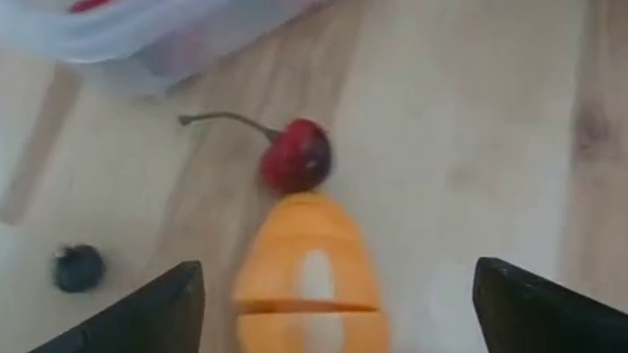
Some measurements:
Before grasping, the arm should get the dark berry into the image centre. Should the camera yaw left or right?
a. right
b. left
b

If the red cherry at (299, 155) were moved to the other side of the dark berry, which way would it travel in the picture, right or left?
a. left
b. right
a

